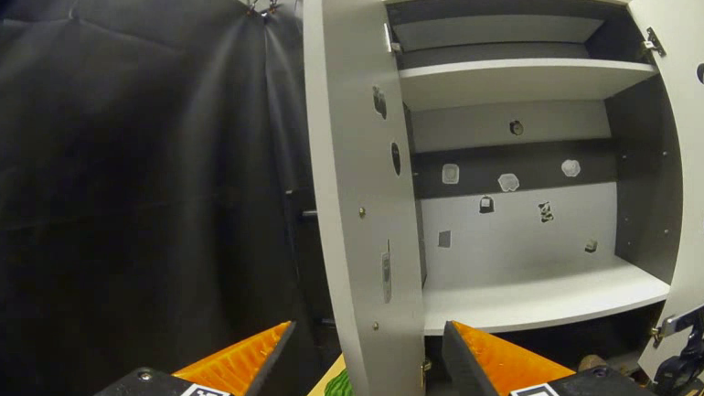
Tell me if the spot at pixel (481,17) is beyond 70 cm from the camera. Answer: Nope.
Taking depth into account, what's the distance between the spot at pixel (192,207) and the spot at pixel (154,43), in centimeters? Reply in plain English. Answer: From the spot at pixel (192,207) to the spot at pixel (154,43) it is 40.4 cm.
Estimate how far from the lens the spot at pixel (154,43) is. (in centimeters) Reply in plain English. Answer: Seen from the camera, the spot at pixel (154,43) lies at a depth of 42.0 cm.
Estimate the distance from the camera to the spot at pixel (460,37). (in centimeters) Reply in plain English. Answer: Relative to the camera, the spot at pixel (460,37) sits at a depth of 51.9 cm.
